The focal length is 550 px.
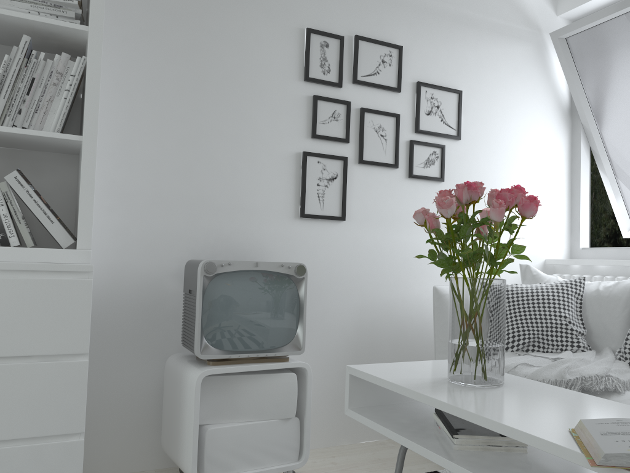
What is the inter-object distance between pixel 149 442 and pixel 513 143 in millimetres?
2427

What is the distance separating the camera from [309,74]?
2543 mm

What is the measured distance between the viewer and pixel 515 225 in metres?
1.56

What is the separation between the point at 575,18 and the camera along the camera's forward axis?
331 centimetres

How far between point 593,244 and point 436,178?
20.0 ft

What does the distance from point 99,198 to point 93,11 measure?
684 mm

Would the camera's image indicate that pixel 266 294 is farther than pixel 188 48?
No

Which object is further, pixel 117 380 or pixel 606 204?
pixel 606 204

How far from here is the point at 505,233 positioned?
120 inches

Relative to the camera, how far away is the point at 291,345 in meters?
2.06

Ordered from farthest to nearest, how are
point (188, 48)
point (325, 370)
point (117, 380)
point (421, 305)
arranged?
point (421, 305), point (325, 370), point (188, 48), point (117, 380)

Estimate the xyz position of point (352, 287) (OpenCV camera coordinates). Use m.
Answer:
(0.18, 0.25, 2.62)

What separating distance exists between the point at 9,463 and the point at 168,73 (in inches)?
60.0

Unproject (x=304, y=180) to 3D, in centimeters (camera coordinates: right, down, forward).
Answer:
(-5, -26, 251)

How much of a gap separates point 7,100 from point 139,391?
1.18 metres

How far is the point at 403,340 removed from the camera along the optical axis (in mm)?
2739

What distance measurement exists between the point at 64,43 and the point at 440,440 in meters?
1.83

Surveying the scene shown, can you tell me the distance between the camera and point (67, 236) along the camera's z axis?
5.96 ft

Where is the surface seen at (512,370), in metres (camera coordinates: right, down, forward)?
(0.76, 0.51, 2.10)

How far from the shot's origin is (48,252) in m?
1.78

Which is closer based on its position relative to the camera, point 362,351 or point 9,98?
point 9,98

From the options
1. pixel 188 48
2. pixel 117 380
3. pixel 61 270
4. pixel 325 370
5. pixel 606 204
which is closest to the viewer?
pixel 61 270

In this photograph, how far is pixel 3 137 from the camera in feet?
5.95
